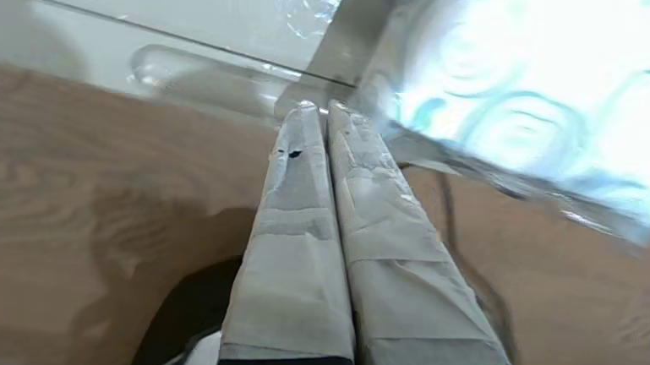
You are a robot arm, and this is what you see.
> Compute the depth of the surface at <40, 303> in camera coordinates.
~79.8 cm.
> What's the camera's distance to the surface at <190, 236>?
~82.8 cm.
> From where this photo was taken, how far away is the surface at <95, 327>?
~83.8 cm.
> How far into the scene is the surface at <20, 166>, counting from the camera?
~71.5 cm.
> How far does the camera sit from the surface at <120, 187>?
~76.8 cm.
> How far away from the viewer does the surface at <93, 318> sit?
~83.2 cm.
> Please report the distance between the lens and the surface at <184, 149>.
~77.4 cm.
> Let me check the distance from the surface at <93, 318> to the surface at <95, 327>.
~1.6 cm.
